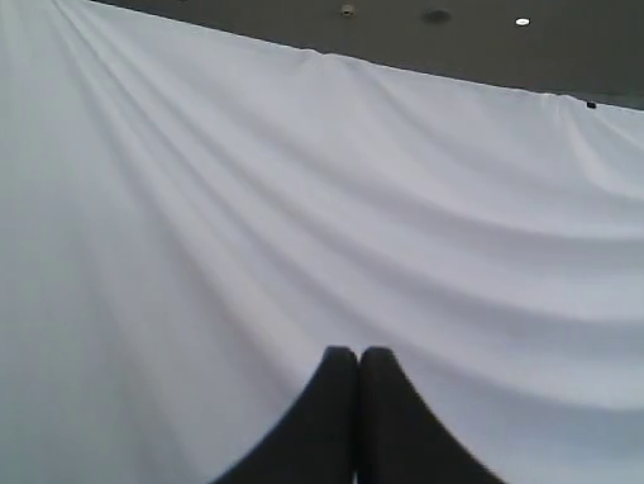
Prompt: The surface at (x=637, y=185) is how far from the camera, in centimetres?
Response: The surface at (x=637, y=185) appears at a camera distance of 57.9 cm.

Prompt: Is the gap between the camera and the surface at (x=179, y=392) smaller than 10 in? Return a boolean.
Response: false

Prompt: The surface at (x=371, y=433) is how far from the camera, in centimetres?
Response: From the viewpoint of this photo, the surface at (x=371, y=433) is 8.9 cm away.

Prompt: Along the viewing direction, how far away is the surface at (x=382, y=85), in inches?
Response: In this image, the depth of the surface at (x=382, y=85) is roughly 22.3 in.

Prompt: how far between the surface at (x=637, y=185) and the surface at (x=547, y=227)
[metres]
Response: Going straight from the surface at (x=637, y=185) to the surface at (x=547, y=227) covers 0.107 m.

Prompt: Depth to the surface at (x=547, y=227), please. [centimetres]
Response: From where the picture was taken, the surface at (x=547, y=227) is about 55.0 cm away.

